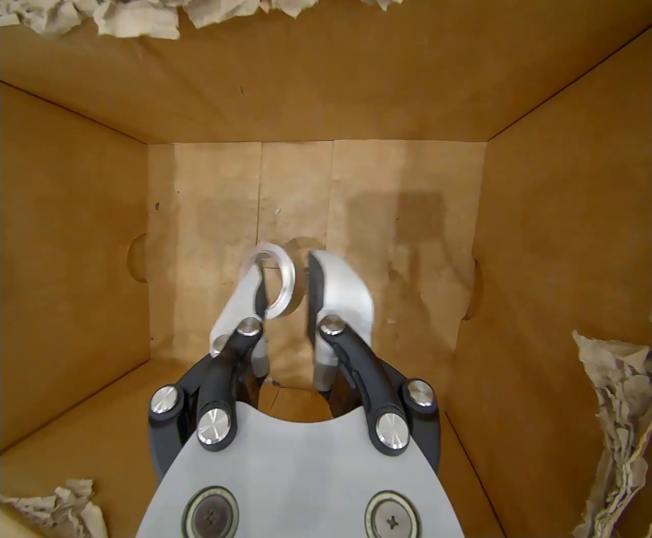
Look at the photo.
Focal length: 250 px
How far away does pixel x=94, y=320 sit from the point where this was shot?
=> 18.9 cm.
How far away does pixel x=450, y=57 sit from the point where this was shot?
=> 9.5 cm.
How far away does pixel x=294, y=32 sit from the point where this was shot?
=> 8.7 cm.
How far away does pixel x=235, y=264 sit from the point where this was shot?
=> 22.5 cm.
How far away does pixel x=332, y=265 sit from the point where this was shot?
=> 11.0 cm.
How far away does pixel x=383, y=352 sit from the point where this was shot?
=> 20.9 cm.
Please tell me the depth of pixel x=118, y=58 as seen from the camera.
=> 10.0 cm.
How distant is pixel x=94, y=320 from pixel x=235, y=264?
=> 11.7 cm.
